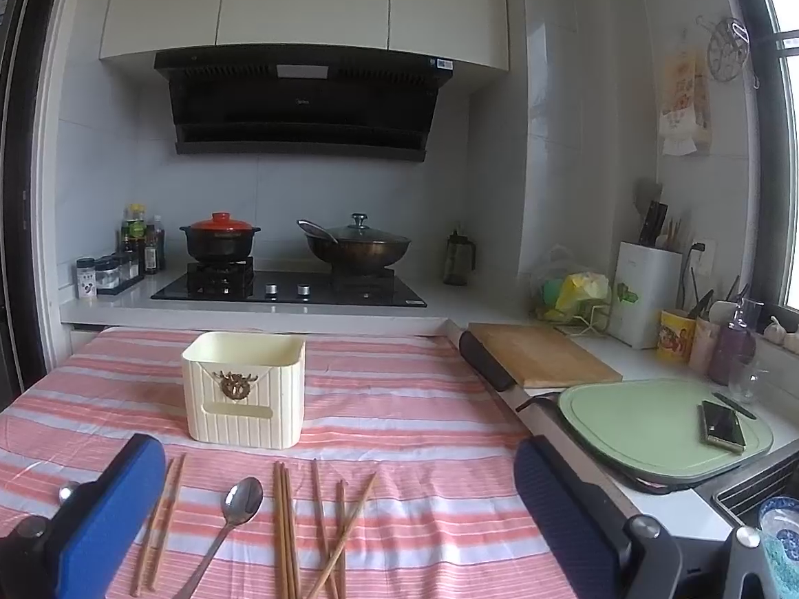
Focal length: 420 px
If this photo were flipped vertically, top to bottom, would the red lid be on the right or left side of the wok? Return JSON. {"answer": "left"}
Poking the wok so it drifts away from the red lid: left or right side, as the camera sees it? Return JSON. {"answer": "left"}
A crop window starts centred on the image; to bring it closer to the green board at pixel (656,428), should it slide left or right? Return JSON. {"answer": "right"}
